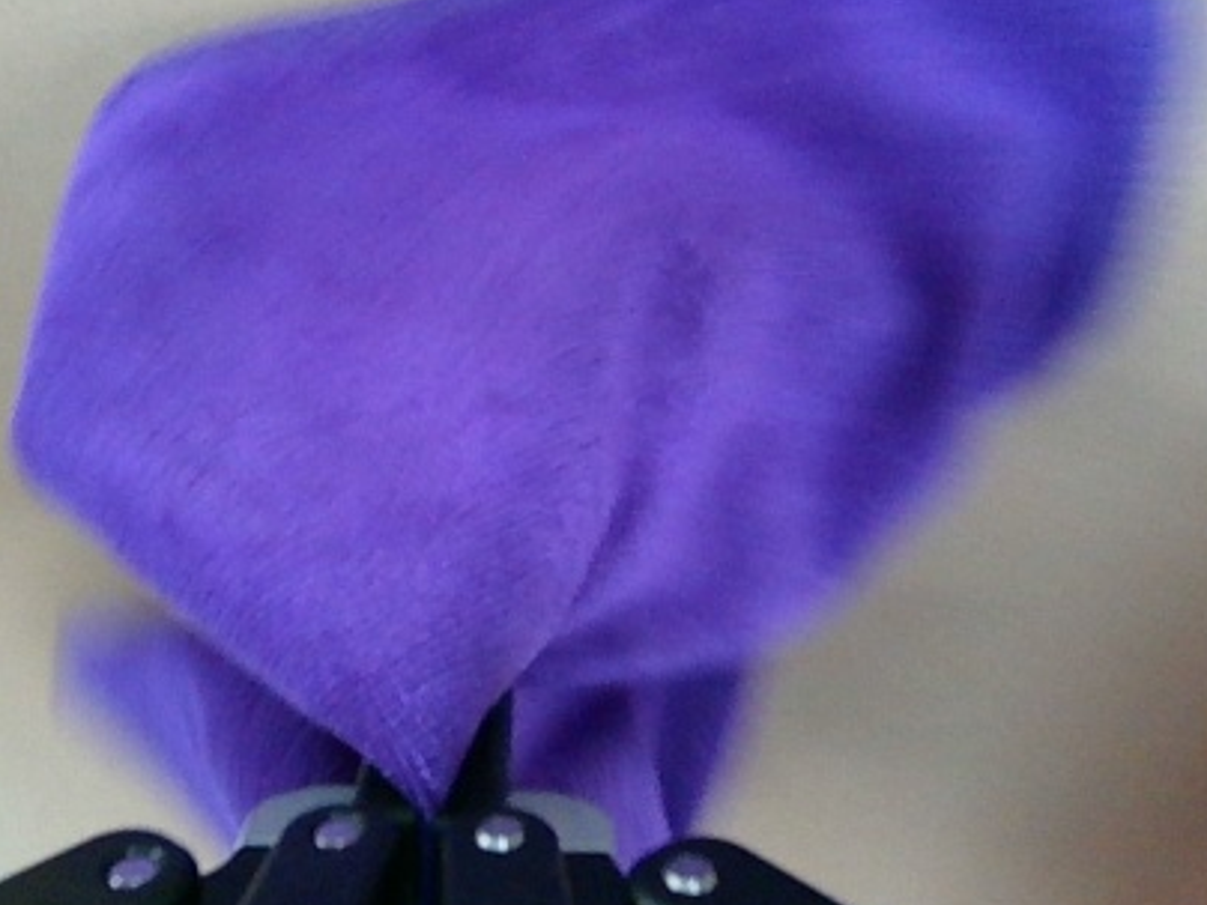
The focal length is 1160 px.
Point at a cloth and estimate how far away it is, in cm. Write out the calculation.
Pixel: (613, 327)
Edge pixels: (111, 546), (1126, 228)
Apparent size = √((1126 − 111)² + (546 − 228)²) = 1064 px
True size ≈ 18.2 cm
Distance = focal length × true size / apparent size = 1160 × 18.2 / 1064 = 19.8 cm
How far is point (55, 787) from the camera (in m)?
0.261
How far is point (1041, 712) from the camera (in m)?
0.249
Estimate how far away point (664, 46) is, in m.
0.195
